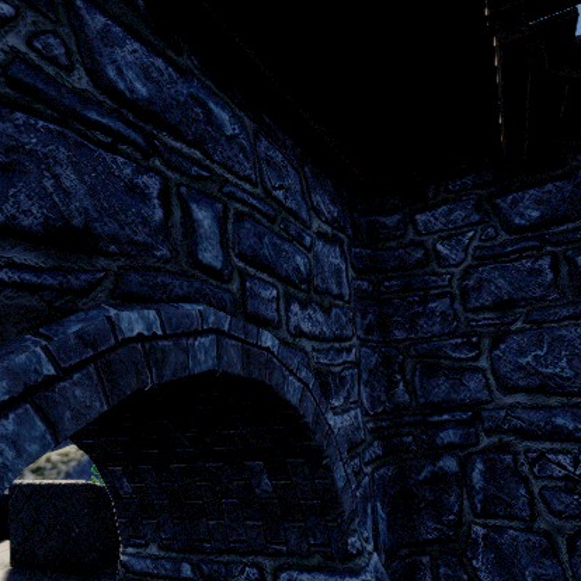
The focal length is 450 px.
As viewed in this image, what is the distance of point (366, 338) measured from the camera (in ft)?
14.3

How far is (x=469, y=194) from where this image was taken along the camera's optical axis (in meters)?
4.45

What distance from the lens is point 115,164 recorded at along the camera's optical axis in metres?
1.84

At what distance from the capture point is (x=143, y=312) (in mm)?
1685

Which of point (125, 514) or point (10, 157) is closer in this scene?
point (10, 157)

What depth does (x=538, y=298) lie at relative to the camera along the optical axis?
159 inches

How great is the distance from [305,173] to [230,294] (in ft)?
5.41

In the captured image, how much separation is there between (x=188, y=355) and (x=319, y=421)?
1.30 m

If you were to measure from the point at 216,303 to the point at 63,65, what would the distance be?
3.71ft

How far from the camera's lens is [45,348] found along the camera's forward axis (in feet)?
4.33

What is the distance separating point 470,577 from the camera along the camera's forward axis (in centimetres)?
398

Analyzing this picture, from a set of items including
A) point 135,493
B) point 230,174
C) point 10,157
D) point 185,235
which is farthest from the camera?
point 135,493

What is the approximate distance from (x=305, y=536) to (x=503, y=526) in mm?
2073

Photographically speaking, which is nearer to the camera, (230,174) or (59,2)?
(59,2)

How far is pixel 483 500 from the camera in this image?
13.2ft

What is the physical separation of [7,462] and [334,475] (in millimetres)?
2180

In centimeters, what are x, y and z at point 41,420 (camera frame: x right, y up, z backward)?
(-69, -36, -127)

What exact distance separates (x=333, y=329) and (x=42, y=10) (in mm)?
2641

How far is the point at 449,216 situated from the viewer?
4.50 metres

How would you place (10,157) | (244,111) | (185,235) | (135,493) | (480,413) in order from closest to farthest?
(10,157) < (185,235) < (244,111) < (135,493) < (480,413)

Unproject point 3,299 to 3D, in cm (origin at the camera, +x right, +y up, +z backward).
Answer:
(-83, -3, -134)

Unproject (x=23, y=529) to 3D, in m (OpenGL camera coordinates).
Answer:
(-3.20, -2.88, -5.41)

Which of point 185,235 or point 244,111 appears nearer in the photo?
point 185,235
